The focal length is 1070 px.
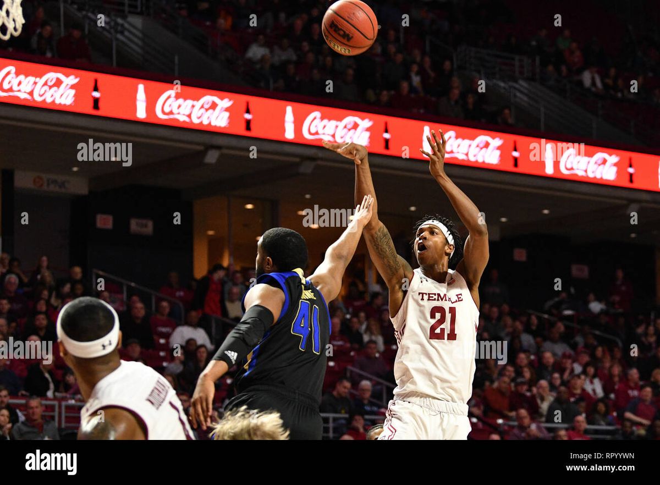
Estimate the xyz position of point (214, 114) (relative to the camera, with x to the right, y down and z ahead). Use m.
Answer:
(-1.66, -1.84, 15.32)

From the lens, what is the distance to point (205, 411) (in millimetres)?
4027

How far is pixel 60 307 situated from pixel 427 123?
21.7 ft

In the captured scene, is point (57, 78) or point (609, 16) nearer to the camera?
point (57, 78)

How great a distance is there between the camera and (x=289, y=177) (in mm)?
17141

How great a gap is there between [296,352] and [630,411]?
1226 cm

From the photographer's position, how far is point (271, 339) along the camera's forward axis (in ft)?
16.1

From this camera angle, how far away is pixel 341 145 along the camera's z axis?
6.32 metres

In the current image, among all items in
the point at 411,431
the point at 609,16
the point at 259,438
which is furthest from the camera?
the point at 609,16

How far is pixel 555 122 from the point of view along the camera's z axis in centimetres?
2127

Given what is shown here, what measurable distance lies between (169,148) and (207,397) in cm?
1218

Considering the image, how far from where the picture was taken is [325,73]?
1816 centimetres

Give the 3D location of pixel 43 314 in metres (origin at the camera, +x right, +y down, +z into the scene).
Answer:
(-3.40, 0.86, 12.63)

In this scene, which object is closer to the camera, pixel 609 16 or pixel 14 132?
pixel 14 132

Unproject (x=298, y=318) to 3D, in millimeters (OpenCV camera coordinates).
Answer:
(-147, 354, 4949)

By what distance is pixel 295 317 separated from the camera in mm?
4938

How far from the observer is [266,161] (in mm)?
16844

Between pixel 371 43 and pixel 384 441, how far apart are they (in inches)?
245

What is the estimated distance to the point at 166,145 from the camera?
15.7 m

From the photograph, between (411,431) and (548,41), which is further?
(548,41)

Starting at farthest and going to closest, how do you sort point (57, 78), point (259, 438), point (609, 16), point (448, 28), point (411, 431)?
point (609, 16)
point (448, 28)
point (57, 78)
point (411, 431)
point (259, 438)

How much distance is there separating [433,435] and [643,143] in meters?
17.7

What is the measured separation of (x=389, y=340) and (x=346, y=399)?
406 centimetres
